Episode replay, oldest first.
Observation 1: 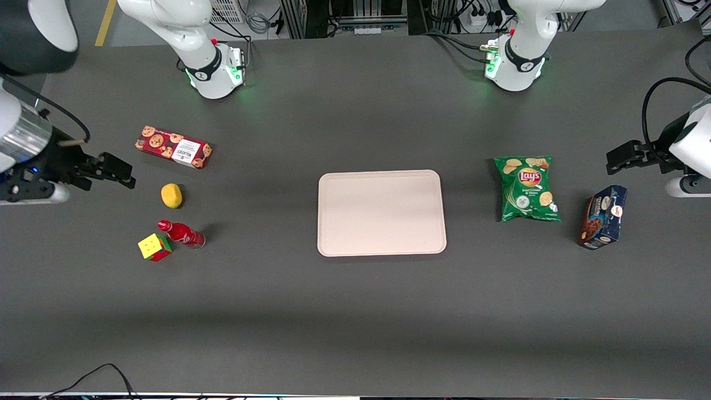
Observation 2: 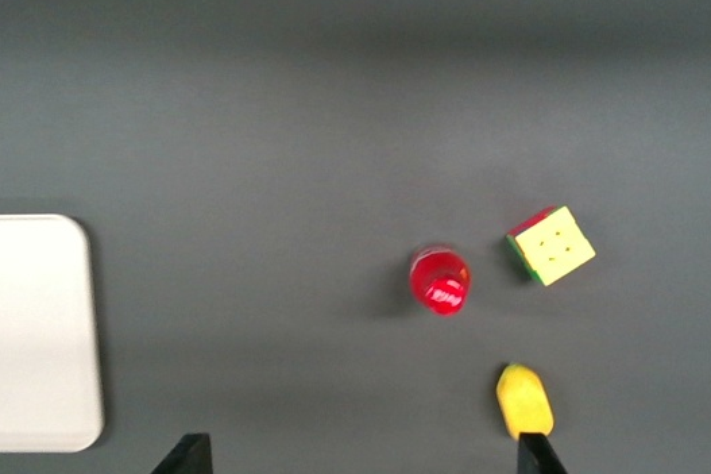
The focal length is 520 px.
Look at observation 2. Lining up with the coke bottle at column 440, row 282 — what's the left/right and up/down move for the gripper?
right: 0.043 m, then up: 0.011 m
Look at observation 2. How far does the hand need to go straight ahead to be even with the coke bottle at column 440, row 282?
approximately 0.226 m
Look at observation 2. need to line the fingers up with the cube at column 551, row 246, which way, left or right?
right
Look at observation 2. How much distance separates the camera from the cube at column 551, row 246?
approximately 0.498 m
